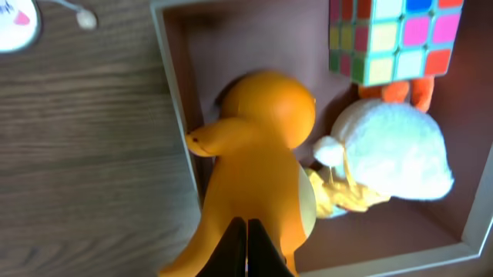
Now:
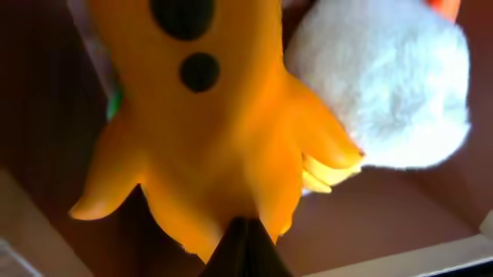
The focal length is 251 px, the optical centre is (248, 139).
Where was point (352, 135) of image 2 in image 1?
[365, 172]
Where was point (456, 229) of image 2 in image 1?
[445, 239]
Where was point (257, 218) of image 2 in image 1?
on the gripper
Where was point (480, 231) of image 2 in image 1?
[461, 241]
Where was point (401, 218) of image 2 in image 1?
[406, 231]
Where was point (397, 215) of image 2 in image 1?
[403, 229]
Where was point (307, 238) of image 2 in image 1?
[340, 243]
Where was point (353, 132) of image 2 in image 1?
[366, 171]
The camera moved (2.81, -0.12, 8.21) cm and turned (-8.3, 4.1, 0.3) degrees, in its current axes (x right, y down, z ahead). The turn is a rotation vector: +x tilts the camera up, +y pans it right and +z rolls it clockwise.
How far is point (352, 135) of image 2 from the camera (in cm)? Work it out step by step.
In image 1: (365, 172)
Lens distortion: small
Without the rotation = (365, 172) rotated by (8.3, -4.1, -0.3) degrees = (343, 134)
Disparity in x = 343 - 352 = -9 px, too small to triangulate
Estimated depth ~ 10.0 cm
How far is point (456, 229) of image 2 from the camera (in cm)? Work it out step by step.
In image 1: (445, 239)
Lens distortion: small
Without the rotation = (445, 239) rotated by (8.3, -4.1, -0.3) degrees = (410, 194)
Disparity in x = 410 - 456 = -46 px
Pixels from centre = 410 - 248 = 162 px
Depth = (focal length * move right - pixels from centre * move ahead) / disparity = (251 * 2.81 - 162 * 8.21) / (-46) = (705.31 - 1330.02) / (-46) = -624.71 / (-46) = 13.6 cm
